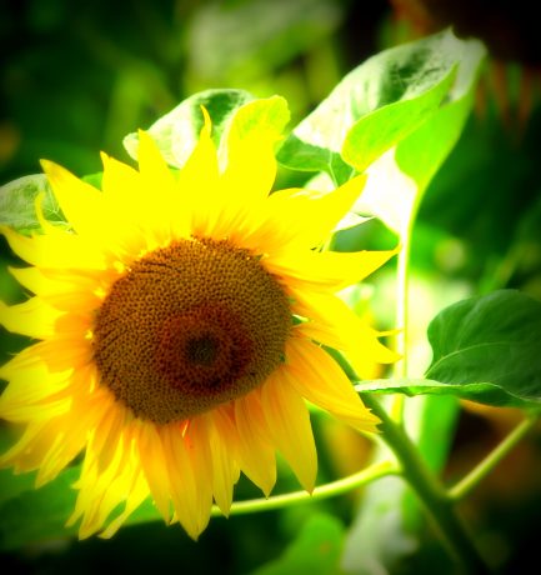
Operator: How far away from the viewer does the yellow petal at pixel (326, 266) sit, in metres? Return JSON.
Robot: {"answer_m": 0.576}
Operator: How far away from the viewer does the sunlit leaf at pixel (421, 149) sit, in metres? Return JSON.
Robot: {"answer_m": 0.682}
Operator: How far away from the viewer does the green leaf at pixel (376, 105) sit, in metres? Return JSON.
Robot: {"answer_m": 0.635}
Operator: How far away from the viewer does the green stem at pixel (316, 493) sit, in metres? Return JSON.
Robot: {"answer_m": 0.664}
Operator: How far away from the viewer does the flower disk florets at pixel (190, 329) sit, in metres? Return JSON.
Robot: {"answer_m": 0.602}
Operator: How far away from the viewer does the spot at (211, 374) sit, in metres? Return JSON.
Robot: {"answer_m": 0.614}
